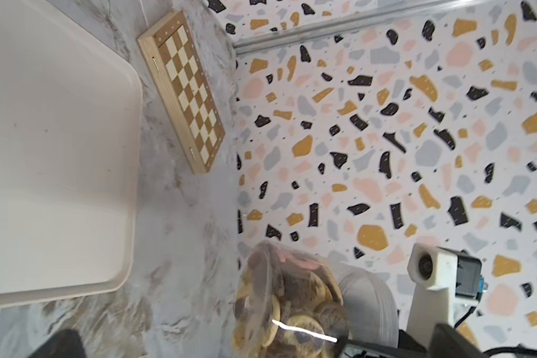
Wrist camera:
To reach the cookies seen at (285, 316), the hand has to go right.
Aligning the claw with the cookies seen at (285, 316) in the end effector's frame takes 1.9 centimeters right and 11.5 centimeters down.
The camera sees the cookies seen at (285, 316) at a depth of 23.7 centimeters.
